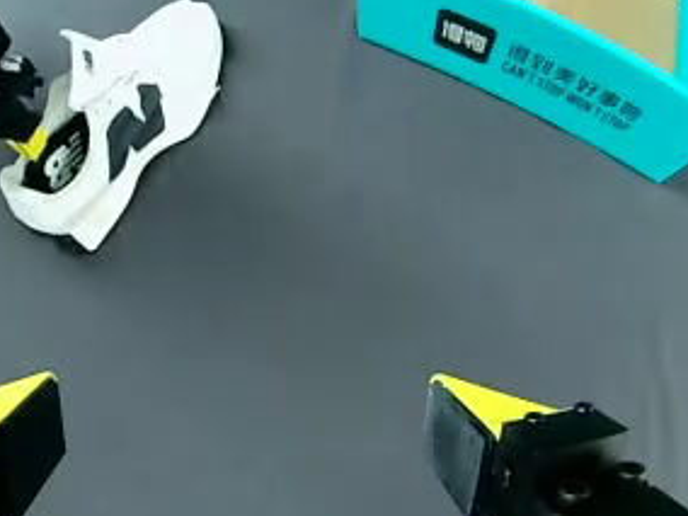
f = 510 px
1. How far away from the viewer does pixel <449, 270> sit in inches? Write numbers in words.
eighteen inches
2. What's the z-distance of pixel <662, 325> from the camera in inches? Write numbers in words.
seventeen inches
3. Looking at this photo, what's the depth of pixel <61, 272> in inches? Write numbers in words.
eighteen inches
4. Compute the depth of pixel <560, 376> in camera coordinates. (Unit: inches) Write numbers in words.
seventeen inches
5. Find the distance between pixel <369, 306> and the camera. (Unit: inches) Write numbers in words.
eighteen inches
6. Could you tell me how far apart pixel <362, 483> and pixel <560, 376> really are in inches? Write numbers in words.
eight inches
